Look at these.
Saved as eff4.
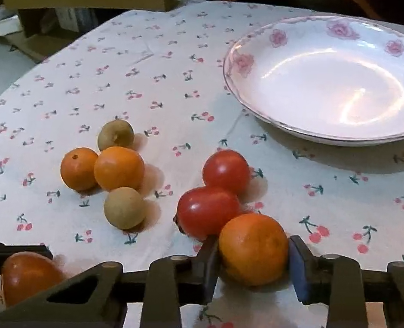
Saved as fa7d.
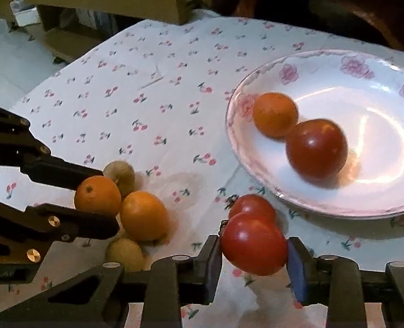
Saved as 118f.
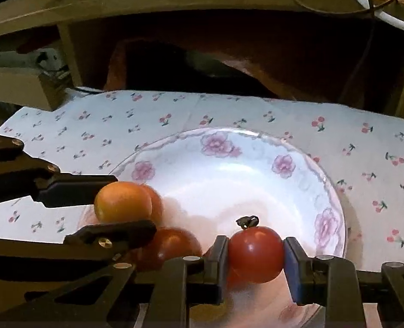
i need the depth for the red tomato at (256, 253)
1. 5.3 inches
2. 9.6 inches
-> 1
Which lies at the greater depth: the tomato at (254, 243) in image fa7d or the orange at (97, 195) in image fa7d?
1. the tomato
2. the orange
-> 2
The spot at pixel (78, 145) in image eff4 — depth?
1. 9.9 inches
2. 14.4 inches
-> 1
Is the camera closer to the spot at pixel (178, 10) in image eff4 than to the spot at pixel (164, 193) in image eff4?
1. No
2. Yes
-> 1
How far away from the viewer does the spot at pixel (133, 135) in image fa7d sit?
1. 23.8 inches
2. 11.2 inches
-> 2
